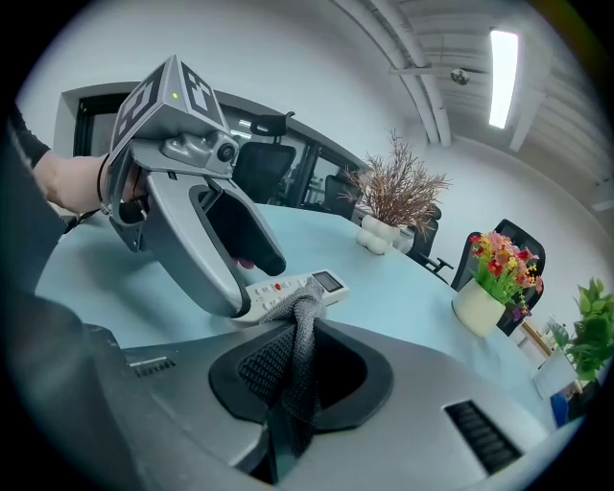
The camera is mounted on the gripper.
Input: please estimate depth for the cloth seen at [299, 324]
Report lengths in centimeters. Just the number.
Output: 9.4
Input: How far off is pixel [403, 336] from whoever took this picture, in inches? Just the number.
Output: 5.5
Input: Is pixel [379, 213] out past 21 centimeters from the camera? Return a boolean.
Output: True
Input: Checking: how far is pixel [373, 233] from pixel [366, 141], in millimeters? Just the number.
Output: 2302
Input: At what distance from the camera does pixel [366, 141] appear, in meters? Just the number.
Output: 1.834
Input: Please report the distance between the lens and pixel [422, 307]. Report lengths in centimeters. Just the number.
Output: 20.3
